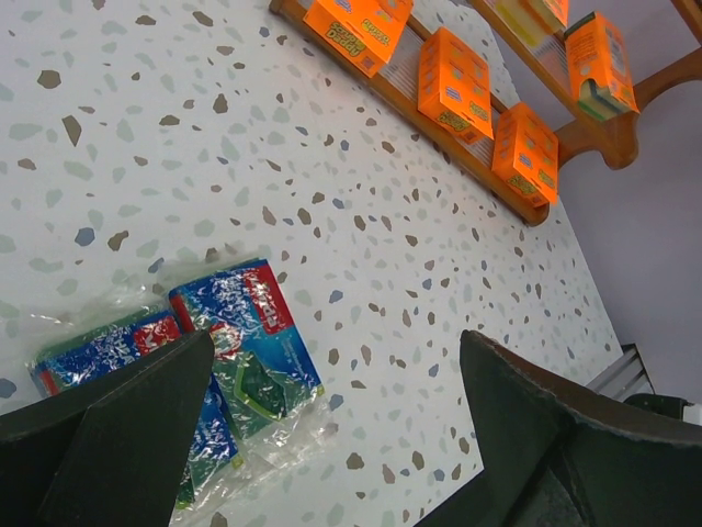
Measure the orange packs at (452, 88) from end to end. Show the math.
True size ≈ 15.5 cm
Endpoints: (449, 31), (456, 140)
Apparent size = √((456 - 449)² + (140 - 31)²) = 109 px
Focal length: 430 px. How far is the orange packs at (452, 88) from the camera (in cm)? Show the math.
Distance = focal length × true size / apparent size = 430 × 15.5 / 109 = 61.1 cm
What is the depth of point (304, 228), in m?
0.439
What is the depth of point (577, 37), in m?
0.570
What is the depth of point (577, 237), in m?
0.804
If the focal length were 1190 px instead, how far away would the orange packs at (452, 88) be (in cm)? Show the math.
Distance = focal length × true size / apparent size = 1190 × 15.5 / 109 = 169.2 cm
